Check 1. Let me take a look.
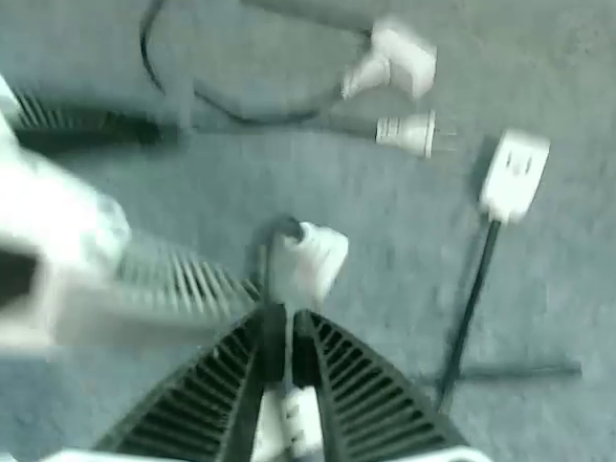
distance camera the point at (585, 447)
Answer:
0.236 m
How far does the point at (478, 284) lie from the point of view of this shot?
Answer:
0.275 m
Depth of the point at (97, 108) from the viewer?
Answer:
0.168 m
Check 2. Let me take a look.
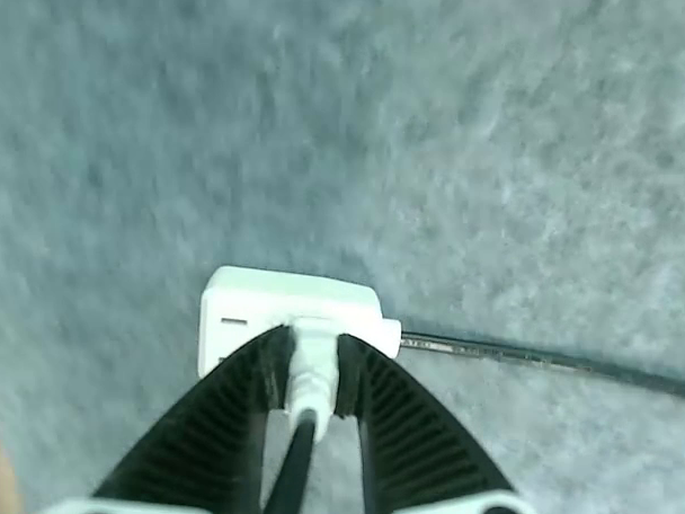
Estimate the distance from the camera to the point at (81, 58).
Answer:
0.144 m
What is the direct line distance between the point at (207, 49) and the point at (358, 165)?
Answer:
0.053 m
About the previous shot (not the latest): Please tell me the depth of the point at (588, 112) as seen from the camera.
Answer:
0.317 m
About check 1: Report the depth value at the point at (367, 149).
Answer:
0.324 m
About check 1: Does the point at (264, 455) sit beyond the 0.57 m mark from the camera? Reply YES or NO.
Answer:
NO
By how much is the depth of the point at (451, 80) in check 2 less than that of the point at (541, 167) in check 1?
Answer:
0.141 m
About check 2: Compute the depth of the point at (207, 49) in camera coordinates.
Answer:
0.141 m
